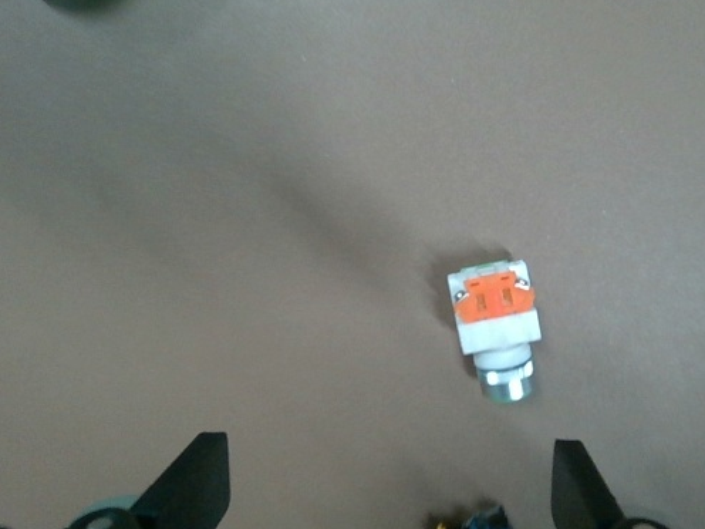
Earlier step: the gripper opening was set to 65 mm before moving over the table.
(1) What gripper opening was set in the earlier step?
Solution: The gripper opening was set to 65 mm.
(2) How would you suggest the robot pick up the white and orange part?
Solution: Grip it gently across the sides of its white body, keeping clear of the screws and the shiny round end.
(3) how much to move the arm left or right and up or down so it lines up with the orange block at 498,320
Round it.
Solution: 4 cm to the right, 3 cm up
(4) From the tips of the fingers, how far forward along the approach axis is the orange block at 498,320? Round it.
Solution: 9 cm
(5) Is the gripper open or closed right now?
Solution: It's open.
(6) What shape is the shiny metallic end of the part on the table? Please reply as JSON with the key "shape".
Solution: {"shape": "cylindrical"}
